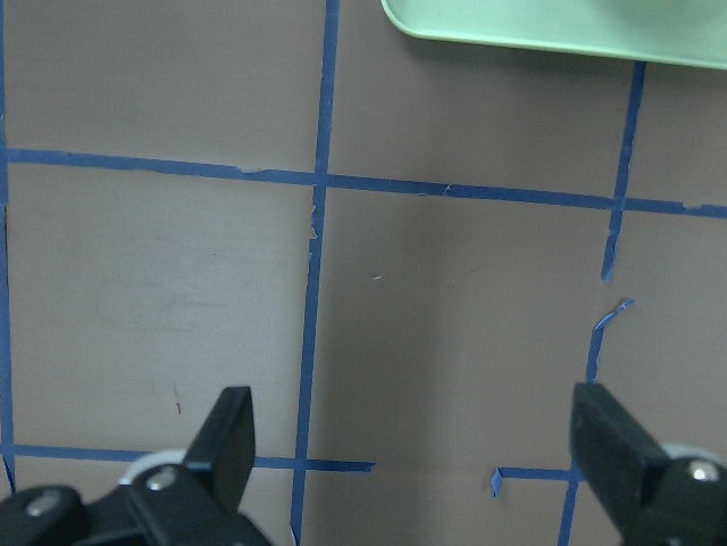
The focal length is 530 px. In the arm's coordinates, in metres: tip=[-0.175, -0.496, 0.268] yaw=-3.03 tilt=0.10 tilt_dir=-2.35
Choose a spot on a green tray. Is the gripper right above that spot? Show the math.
Green tray: at (662, 31)
Going straight down, the gripper lands at: (368, 272)
Error right in the image ≈ 0.230 m
Error up in the image ≈ 0.182 m
Image right, in the arm's axes = (cos(yaw), sin(yaw)) = (cos(-3.03), sin(-3.03)) = (-0.994, -0.111)
Image up, in the arm's axes = (-sin(yaw), cos(yaw)) = (0.111, -0.994)
Move = error right × image right + error up × image up = 0.230 × (-0.994, -0.111) + 0.182 × (0.111, -0.994) = (-0.208, -0.206) m
Target = tip + move = (-0.175, -0.496) + (-0.208, -0.206) = (-0.383, -0.702) m
Distance to move = √((-0.208)² + (-0.206)²) = 0.293 m
Lined up (within 0.02 m)? 0.293 ≥ 0.02, so no
